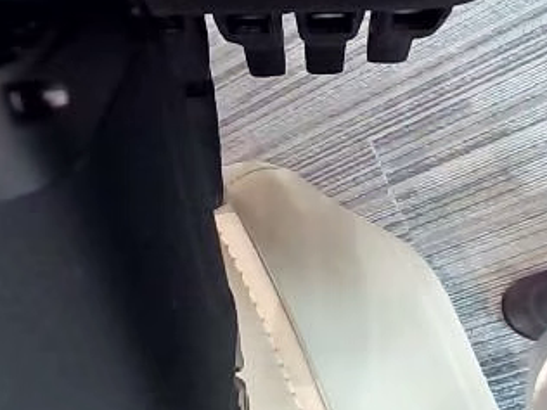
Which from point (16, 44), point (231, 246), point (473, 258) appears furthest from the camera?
point (473, 258)

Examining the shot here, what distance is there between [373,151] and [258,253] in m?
0.51

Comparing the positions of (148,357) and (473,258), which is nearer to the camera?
(148,357)

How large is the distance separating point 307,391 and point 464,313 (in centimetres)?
47.0

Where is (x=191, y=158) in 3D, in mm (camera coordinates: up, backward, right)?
(6, -68, -11)

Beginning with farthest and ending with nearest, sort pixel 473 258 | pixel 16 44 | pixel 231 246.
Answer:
1. pixel 473 258
2. pixel 231 246
3. pixel 16 44

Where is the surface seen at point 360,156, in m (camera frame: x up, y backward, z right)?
(0.060, -0.652, 0.110)

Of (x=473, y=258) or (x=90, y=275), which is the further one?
(x=473, y=258)

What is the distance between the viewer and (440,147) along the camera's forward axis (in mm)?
615

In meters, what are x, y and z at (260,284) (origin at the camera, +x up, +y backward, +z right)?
(-0.024, -0.159, -0.004)

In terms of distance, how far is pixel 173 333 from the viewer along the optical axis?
0.06 m

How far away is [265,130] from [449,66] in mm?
252

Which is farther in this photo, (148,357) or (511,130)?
(511,130)

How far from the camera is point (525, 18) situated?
0.59m

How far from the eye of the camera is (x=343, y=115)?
0.67 m

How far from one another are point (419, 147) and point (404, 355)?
0.41 m

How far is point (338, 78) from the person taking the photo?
2.233 feet

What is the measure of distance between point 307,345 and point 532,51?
1.835ft

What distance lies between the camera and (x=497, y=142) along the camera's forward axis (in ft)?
1.93

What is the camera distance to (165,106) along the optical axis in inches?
2.39

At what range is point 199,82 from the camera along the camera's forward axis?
98 mm

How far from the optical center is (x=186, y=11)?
0.07 metres

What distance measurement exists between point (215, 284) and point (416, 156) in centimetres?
58.2
